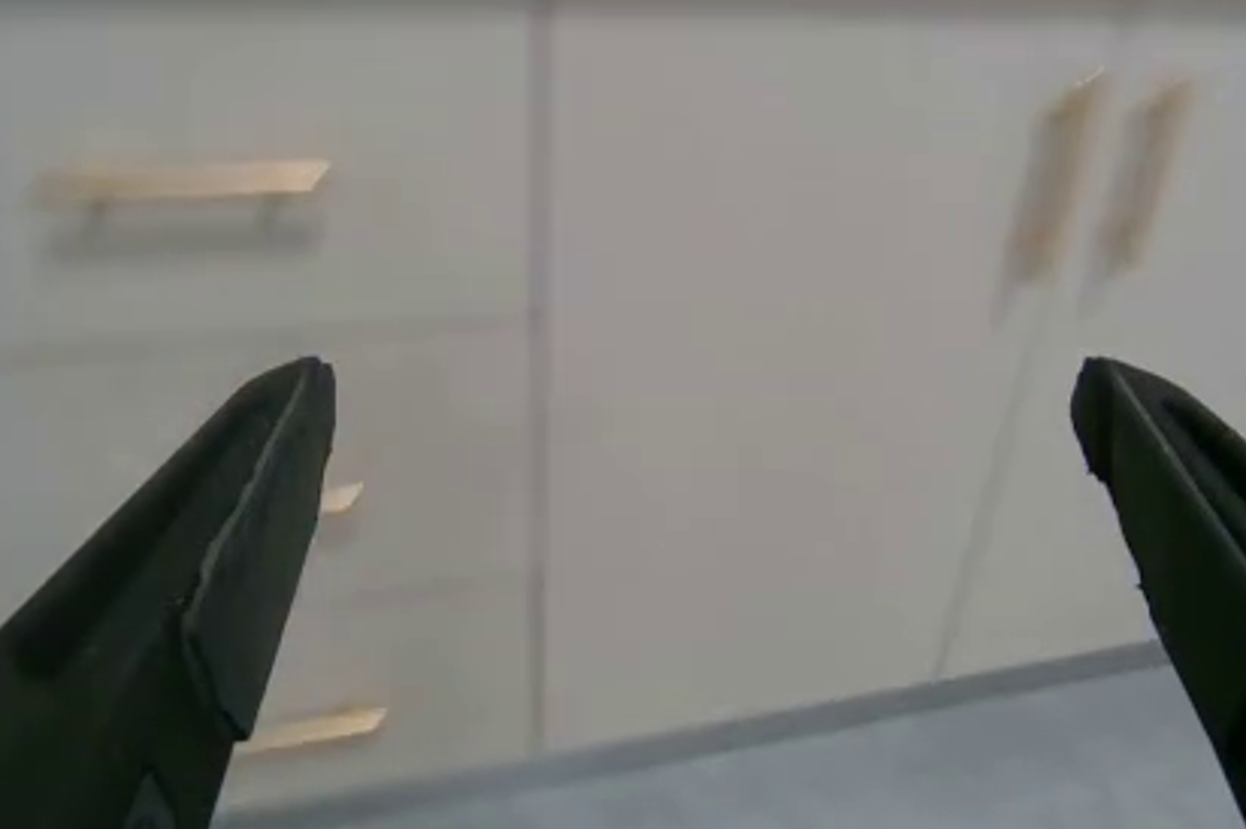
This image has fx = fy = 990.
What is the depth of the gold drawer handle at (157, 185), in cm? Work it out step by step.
Actual size ≈ 15.6 cm
Opposite edges: (37, 191), (324, 177)
Size in the image = √((324 − 37)² + (191 − 177)²) = 287 px
Depth = focal length × actual size ÷ size in the image = 990 × 15.6 ÷ 287 = 53.8 cm
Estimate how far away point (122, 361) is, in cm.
61.5
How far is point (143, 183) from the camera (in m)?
0.56
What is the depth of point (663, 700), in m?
0.96
